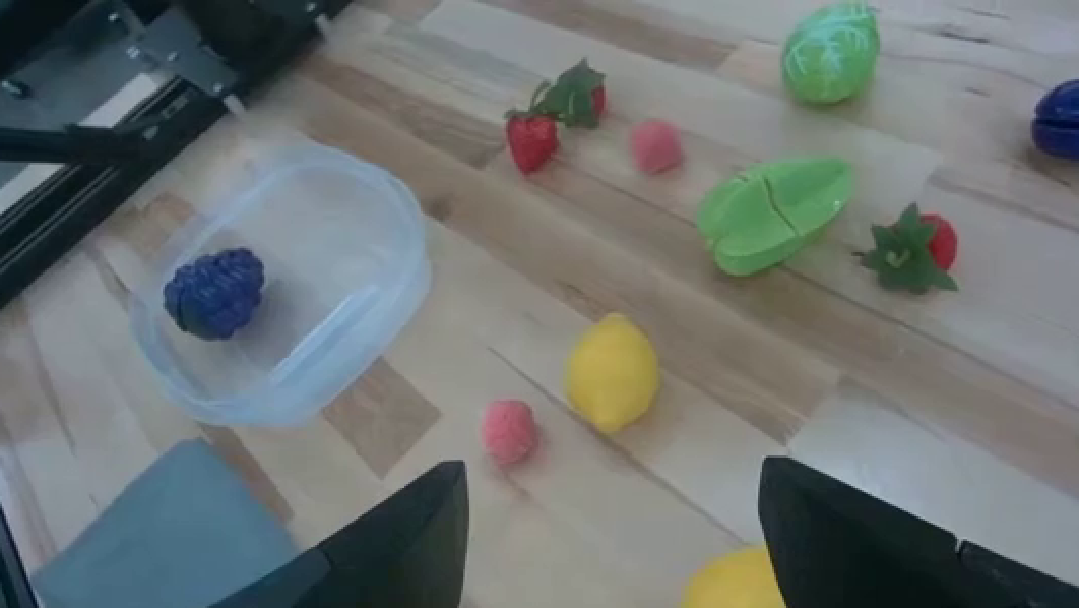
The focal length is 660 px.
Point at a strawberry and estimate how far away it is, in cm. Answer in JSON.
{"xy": [913, 255], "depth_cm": 28.0}
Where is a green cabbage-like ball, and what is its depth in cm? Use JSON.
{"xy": [832, 47], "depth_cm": 33.6}
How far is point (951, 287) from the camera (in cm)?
28.4
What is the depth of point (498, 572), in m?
0.295
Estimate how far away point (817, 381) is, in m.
0.293
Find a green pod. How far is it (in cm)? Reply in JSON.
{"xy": [775, 204], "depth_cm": 30.4}
